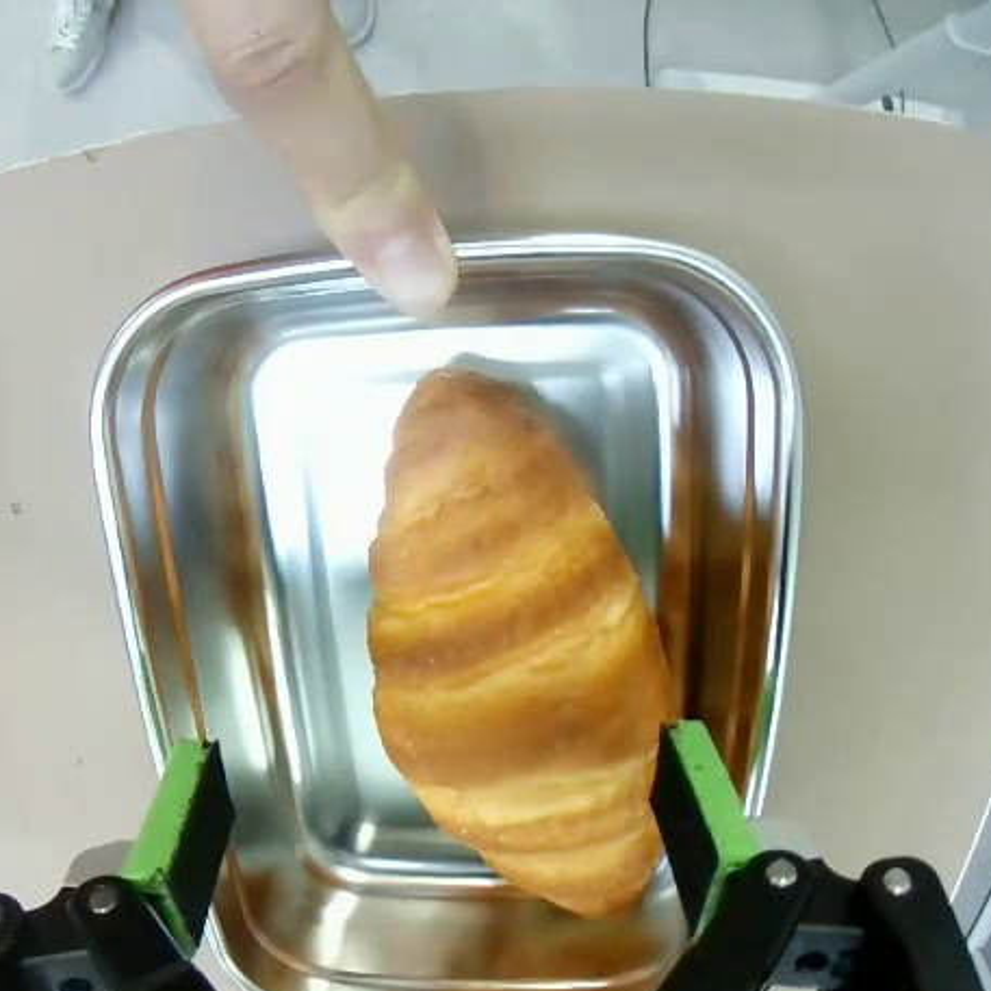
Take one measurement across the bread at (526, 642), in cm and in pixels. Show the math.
Actual size ~ 5.8 cm
Opposite edges: (369, 642), (662, 642)
Apparent size = 662 - 369 = 293 px
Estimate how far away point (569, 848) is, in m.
0.151
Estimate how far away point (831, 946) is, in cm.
8.0
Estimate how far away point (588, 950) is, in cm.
18.8
